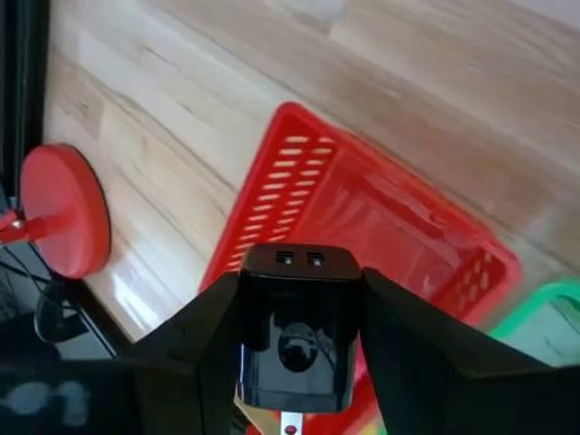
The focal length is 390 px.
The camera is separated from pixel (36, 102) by 39.5 centimetres.
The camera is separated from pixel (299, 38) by 21.7 centimetres.
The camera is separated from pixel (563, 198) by 16.6 centimetres.
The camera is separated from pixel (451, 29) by 17.5 centimetres.
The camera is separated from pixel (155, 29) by 27.9 centimetres.
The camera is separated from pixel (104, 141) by 35.1 centimetres.
